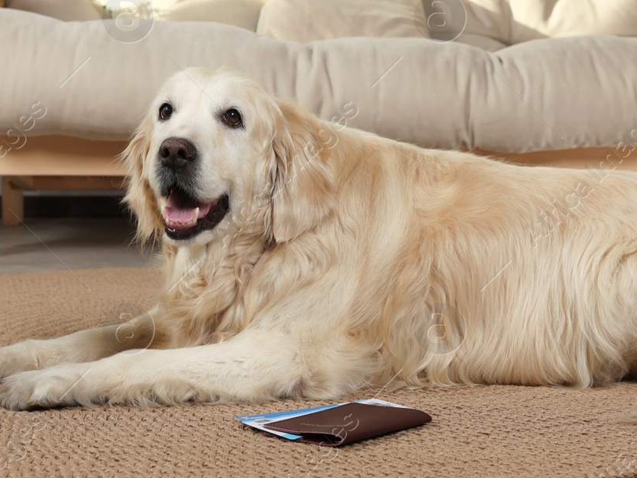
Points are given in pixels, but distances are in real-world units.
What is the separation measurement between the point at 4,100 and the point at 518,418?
1778 millimetres

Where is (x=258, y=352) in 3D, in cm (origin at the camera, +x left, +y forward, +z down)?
(10, 161, 18)

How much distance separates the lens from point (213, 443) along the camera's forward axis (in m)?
1.38

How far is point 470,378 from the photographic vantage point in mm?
1779

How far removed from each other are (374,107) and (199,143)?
47.1 inches

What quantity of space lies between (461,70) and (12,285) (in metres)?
1.38

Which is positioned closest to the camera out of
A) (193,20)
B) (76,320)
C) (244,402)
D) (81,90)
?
(244,402)

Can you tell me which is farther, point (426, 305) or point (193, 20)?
point (193, 20)

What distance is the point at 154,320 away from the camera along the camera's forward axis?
73.7 inches

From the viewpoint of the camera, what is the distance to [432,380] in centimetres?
175

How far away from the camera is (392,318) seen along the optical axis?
1728 millimetres

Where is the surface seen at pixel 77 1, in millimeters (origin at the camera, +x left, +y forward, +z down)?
(882, 3597, -870)

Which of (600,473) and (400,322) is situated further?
(400,322)

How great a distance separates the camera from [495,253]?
1.75 meters

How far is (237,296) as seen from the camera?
1.75 m

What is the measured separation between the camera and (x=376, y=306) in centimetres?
172

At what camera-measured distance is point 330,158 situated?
5.82ft

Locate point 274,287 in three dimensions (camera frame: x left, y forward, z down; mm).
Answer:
(75, 1714, 82)

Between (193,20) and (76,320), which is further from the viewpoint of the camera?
(193,20)

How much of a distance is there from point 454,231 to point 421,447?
1.58ft

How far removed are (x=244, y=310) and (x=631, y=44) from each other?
175 cm

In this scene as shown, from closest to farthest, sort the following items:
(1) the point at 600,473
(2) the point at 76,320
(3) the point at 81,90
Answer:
(1) the point at 600,473 → (2) the point at 76,320 → (3) the point at 81,90

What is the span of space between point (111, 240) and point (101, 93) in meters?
1.13
